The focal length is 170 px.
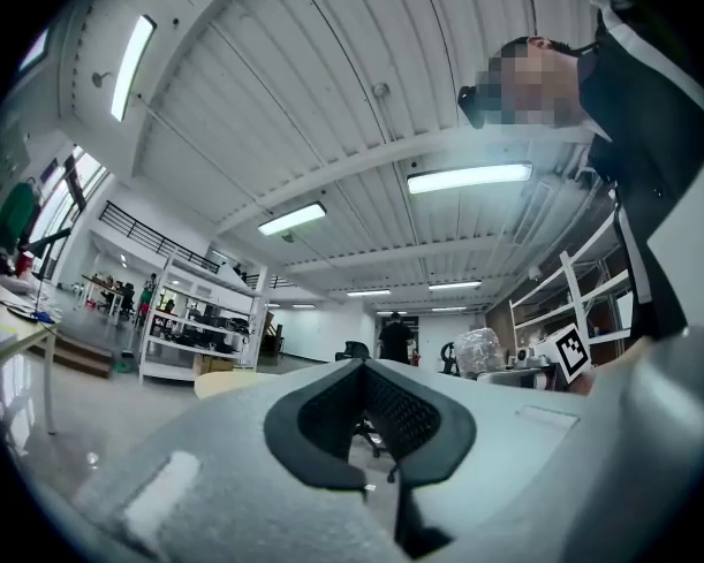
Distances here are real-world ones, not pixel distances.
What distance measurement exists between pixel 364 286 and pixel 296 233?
108.42 inches

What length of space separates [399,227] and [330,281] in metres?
3.087

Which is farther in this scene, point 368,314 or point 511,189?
point 368,314

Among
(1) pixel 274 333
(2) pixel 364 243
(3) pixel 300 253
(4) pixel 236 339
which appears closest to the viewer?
(2) pixel 364 243

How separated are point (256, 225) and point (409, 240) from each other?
2782 mm

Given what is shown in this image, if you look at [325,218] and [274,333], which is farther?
[274,333]

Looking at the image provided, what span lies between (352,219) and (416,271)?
220.5 centimetres

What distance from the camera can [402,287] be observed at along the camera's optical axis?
4865 millimetres

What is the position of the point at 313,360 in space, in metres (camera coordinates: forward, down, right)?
(5.585, 2.709, -1.301)

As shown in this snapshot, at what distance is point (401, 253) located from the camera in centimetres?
309.1

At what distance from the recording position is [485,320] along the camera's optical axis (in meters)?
5.135

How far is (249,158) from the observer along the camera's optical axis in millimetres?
1611

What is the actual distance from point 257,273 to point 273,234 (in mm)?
4626

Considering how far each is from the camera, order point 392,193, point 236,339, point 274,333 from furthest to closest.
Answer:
point 274,333 → point 236,339 → point 392,193

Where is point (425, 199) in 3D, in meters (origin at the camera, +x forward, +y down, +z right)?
(1.992, -1.055, 0.947)

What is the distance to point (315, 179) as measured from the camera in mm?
1734

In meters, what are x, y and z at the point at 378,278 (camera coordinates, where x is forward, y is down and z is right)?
(4.611, -0.092, 0.711)

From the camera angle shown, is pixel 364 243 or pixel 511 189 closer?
pixel 511 189

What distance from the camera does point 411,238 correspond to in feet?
9.323

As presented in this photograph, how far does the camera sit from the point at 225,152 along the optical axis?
149.9 centimetres

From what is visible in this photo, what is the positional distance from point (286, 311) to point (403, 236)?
16.953 ft

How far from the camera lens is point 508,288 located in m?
3.690

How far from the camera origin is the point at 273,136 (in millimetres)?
1373
